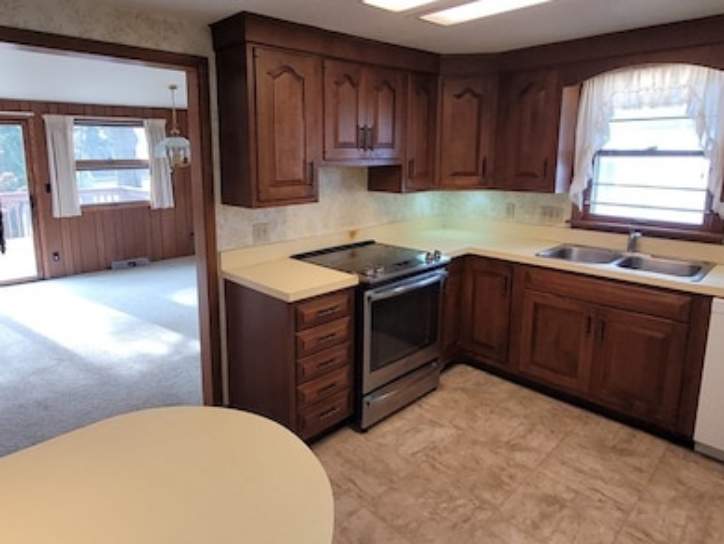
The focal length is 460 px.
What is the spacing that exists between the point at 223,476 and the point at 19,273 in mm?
6189

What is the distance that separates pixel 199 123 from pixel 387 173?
4.57ft

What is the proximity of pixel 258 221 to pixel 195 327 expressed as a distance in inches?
77.2

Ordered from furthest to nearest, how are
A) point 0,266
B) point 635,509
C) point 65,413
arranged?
point 0,266, point 65,413, point 635,509

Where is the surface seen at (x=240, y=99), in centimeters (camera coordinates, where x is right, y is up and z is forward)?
(-64, 90, 226)

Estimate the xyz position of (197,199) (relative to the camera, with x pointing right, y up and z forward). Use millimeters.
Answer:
(-948, 422, 2515)

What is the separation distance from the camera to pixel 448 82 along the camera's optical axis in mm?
3283

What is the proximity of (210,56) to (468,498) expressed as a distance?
101 inches

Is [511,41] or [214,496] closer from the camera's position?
[214,496]

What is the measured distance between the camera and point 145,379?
11.0 ft

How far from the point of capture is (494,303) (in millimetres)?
3328

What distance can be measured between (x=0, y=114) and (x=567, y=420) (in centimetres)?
649

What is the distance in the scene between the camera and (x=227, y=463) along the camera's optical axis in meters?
1.09

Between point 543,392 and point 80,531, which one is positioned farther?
point 543,392

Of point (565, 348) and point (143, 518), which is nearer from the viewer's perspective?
point (143, 518)

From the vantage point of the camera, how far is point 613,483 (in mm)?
2489

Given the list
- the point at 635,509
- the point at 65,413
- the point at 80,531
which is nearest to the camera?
the point at 80,531

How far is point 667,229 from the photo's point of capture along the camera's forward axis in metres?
3.10

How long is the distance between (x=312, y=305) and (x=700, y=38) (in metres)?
2.46

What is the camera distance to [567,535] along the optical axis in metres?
2.17

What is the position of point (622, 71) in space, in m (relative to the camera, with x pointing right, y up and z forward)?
(1.59, 1.27, 2.96)

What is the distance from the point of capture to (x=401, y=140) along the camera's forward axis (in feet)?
10.2

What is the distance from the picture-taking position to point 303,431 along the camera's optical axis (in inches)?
97.8
